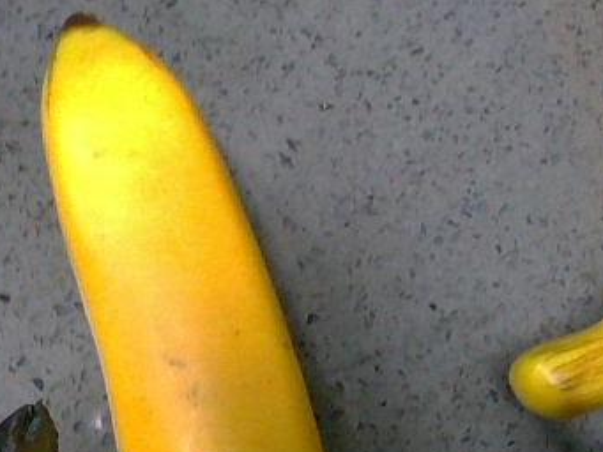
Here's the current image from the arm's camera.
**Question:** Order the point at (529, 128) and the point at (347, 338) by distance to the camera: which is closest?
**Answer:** point at (347, 338)

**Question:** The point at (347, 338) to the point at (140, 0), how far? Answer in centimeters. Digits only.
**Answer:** 9.4

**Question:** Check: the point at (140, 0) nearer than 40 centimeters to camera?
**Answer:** yes

